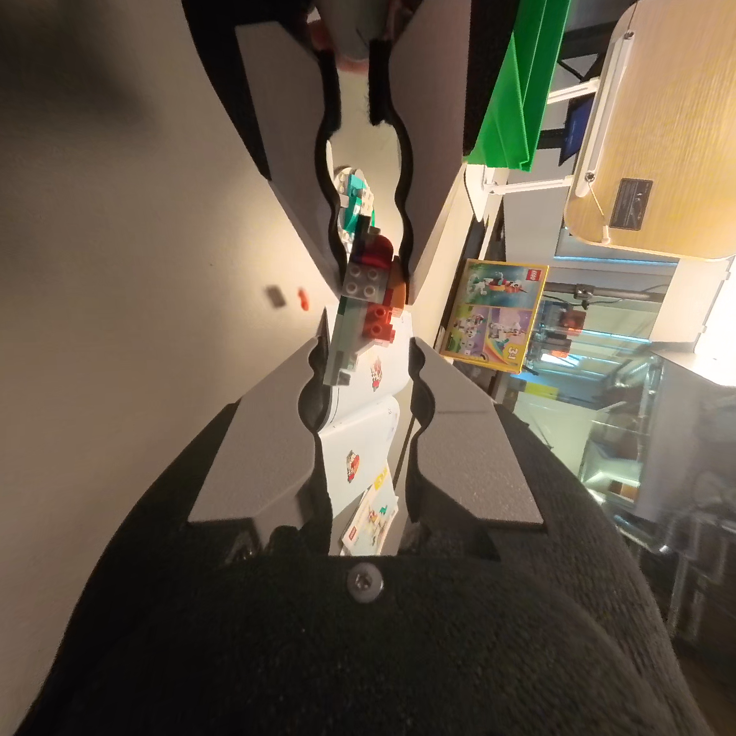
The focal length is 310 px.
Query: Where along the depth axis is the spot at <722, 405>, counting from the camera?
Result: The camera is 342.5 cm from the spot at <722, 405>.
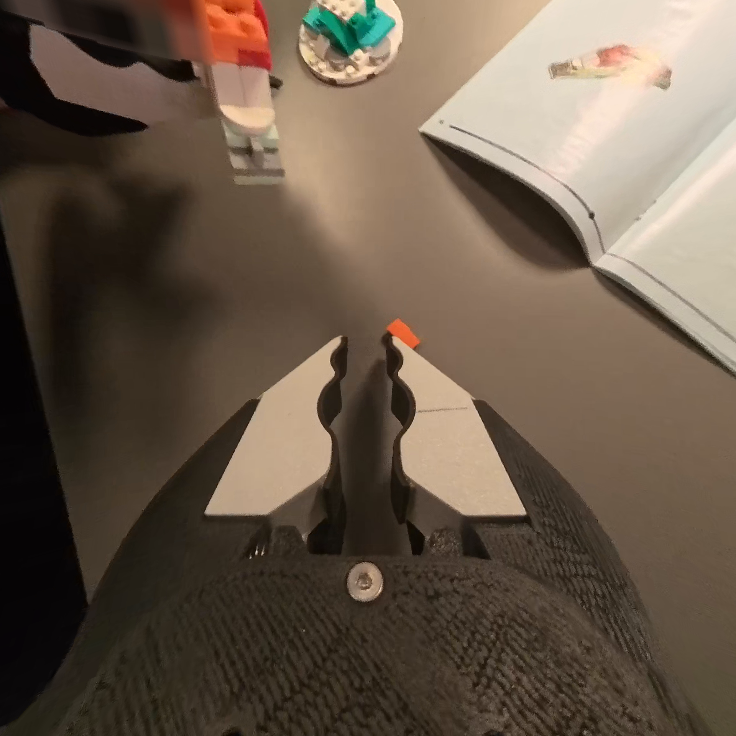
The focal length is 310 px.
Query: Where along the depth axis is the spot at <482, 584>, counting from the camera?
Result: The camera is 5.0 cm from the spot at <482, 584>.
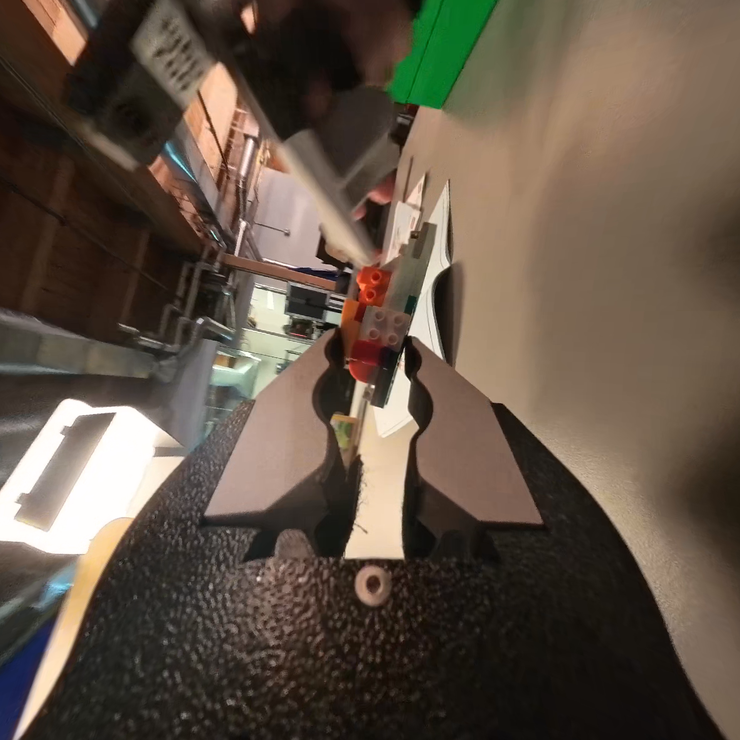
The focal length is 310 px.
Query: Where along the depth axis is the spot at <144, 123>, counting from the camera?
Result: The camera is 17.6 cm from the spot at <144, 123>.
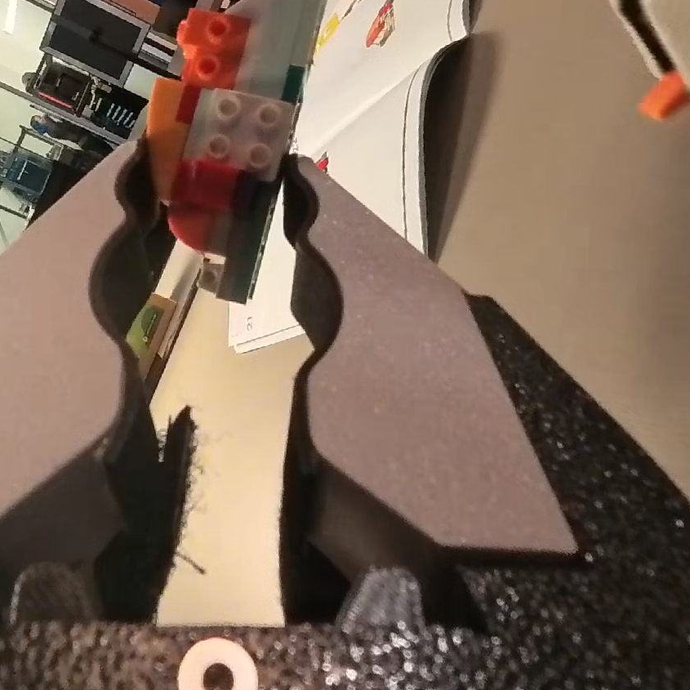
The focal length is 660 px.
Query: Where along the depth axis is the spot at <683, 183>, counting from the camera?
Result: The camera is 17.2 cm from the spot at <683, 183>.
